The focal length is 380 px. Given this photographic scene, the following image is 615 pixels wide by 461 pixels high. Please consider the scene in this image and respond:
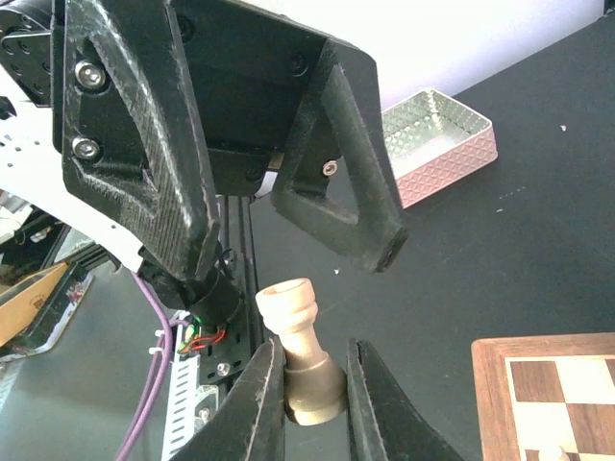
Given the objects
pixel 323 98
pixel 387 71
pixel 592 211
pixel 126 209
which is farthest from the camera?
pixel 387 71

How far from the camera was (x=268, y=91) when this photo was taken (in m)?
0.135

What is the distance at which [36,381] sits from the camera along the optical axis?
0.606 m

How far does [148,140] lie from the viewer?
80mm

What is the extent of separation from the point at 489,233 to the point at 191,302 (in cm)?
34.0

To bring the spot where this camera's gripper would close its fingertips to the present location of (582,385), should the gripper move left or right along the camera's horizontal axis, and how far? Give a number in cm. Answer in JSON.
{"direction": "right", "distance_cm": 19.0}

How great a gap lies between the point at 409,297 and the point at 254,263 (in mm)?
247

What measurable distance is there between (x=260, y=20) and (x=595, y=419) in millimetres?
303

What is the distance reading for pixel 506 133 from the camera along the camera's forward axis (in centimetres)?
50.7

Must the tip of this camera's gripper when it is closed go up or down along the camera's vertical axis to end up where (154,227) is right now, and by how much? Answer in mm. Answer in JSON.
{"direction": "up", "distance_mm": 34}

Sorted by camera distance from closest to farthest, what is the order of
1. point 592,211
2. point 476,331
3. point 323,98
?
point 323,98, point 476,331, point 592,211

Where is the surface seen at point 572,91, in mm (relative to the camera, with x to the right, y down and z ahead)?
(367, -191, 507)

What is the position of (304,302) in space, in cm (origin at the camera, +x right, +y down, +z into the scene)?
(0.0, 1.6, 8.8)

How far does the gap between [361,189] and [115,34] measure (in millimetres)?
70

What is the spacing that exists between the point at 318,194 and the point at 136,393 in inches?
18.01

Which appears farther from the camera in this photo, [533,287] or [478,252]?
[478,252]

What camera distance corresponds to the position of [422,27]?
627 millimetres

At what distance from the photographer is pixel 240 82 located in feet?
0.422

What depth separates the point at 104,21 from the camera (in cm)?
8.5

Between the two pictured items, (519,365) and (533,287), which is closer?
(519,365)

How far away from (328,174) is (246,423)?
0.107m

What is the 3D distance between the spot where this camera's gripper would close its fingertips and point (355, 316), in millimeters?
328

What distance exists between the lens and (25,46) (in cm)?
19.5

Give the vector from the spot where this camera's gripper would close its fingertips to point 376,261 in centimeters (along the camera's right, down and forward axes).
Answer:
(1.6, -2.5, 0.4)

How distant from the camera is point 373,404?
0.061 m

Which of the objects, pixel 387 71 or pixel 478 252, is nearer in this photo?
pixel 478 252

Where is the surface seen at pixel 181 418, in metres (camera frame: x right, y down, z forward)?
(-0.138, 0.210, 0.420)
